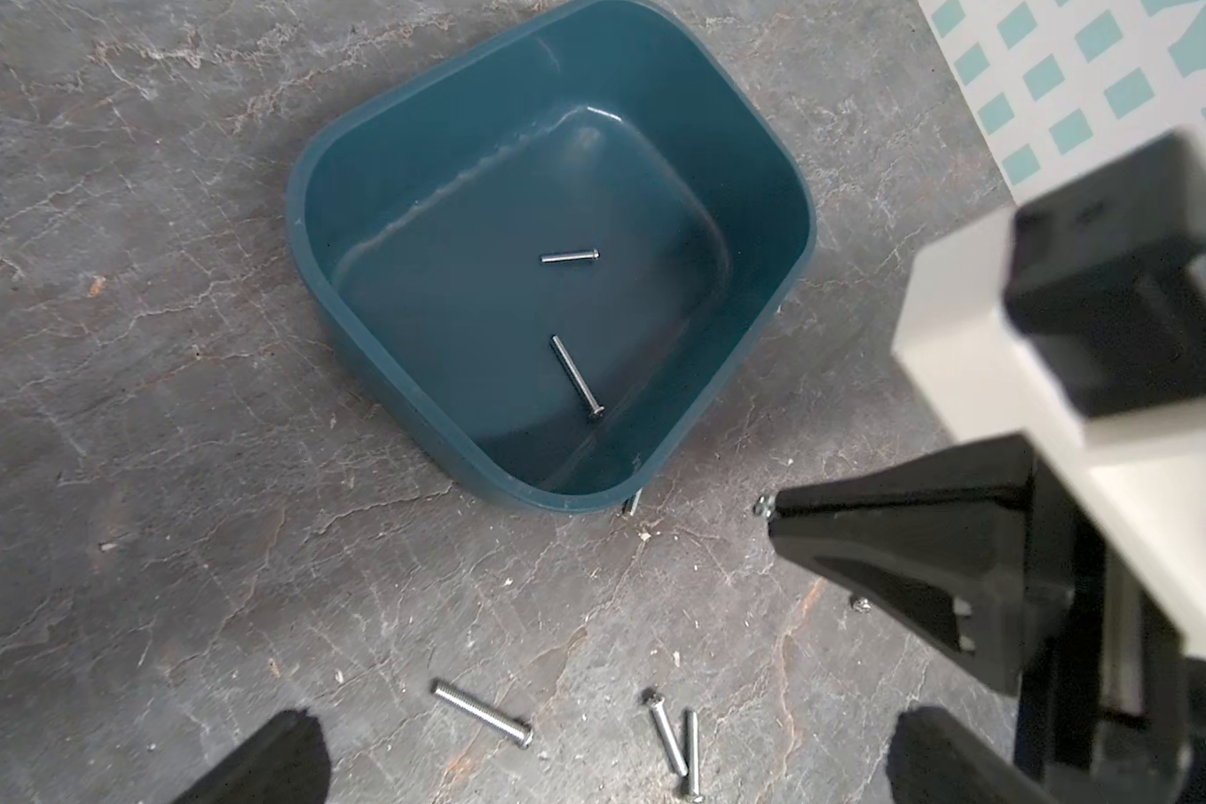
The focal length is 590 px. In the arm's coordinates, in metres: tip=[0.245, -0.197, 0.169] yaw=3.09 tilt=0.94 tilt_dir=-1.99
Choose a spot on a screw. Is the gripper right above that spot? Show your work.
Screw: pixel (654, 698)
Going straight down, the gripper lands at: (419, 704)
Offset right in the picture ≈ 0.100 m
Offset up in the picture ≈ 0.000 m
Picture right, in the arm's axes = (cos(yaw), sin(yaw)) = (cos(3.09), sin(3.09)) = (-0.999, 0.052)
Picture up, in the arm's axes = (-sin(yaw), cos(yaw)) = (-0.052, -0.999)
Move = offset right × picture right + offset up × picture up = 0.100 × (-0.999, 0.052) + 0.000 × (-0.052, -0.999) = (-0.100, 0.005) m
Target = tip + move = (0.245, -0.197) + (-0.100, 0.005) = (0.145, -0.192) m
Distance to move = √((-0.100)² + 0.005²) = 0.100 m
Lined up (within 0.02 m)? 0.100 ≥ 0.02, so no
